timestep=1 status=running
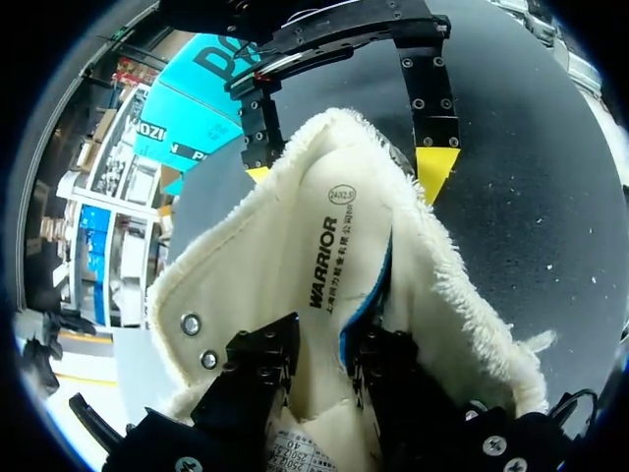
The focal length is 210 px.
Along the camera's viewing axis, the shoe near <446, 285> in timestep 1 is 0.056 m out.
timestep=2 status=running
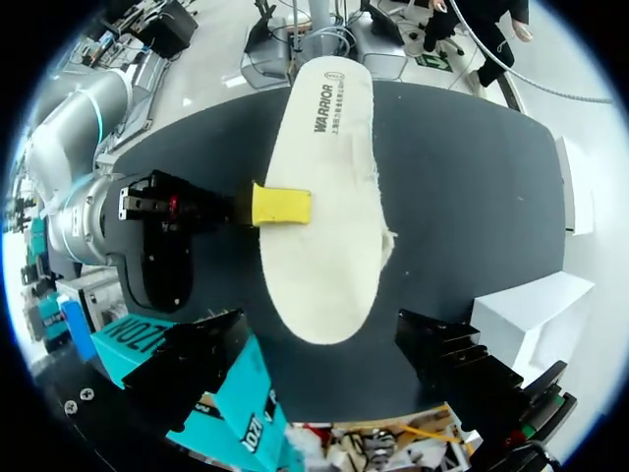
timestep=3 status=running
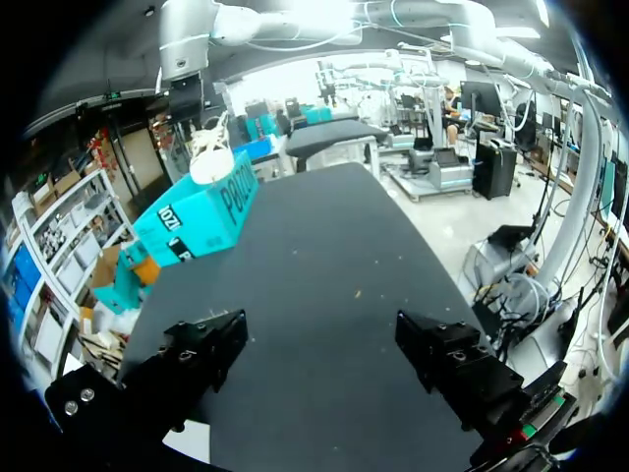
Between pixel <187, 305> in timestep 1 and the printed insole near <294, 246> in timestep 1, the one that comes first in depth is pixel <187, 305> in timestep 1.
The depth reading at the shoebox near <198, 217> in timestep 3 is 0.413 m.
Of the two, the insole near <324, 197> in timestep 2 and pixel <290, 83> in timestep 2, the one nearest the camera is the insole near <324, 197> in timestep 2.
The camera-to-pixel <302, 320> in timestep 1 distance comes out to 0.102 m.
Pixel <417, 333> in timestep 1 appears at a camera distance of 0.069 m.
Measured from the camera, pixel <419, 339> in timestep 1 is 0.068 m away.
